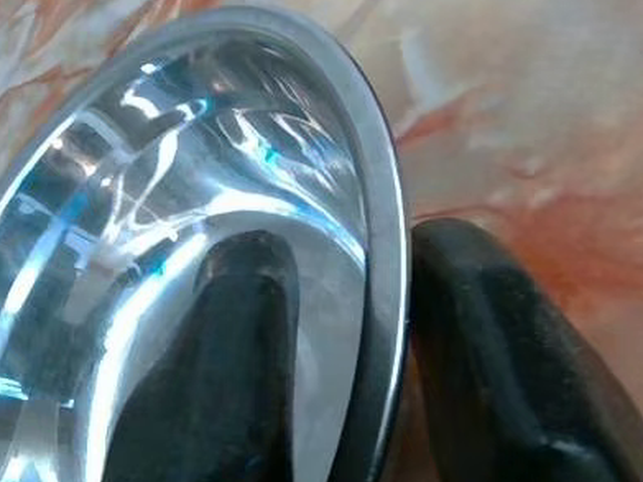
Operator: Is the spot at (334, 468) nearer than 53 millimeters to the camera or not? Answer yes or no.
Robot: no
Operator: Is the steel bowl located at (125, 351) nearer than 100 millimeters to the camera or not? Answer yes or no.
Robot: no
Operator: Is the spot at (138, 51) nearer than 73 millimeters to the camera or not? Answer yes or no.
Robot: no
